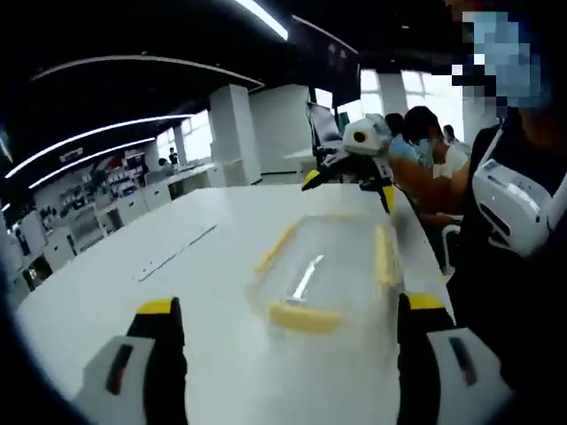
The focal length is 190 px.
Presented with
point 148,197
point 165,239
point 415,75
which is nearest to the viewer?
point 165,239

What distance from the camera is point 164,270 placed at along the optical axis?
0.34 m

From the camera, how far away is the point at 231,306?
0.25m

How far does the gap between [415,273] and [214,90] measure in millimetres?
5002

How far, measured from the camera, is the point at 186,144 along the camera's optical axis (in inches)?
207.04

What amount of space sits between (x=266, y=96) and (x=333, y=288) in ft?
17.26

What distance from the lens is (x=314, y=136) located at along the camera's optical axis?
0.84m

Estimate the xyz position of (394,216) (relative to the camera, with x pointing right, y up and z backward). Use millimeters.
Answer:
(281, -10, -439)

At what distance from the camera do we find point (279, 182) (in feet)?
13.55

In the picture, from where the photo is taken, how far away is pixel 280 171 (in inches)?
197.37

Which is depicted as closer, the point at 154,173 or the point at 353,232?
the point at 353,232

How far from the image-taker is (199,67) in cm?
234.0

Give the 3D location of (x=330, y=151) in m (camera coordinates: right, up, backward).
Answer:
(0.196, 0.279, -0.815)

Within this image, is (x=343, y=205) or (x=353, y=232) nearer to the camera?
(x=353, y=232)

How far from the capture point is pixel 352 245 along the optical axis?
356 millimetres

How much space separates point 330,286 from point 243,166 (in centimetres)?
416.0

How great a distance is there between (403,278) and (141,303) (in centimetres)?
46.3

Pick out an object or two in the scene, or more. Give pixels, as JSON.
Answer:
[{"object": "clear box", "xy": [333, 265]}, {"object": "white tabletop", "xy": [106, 292]}]
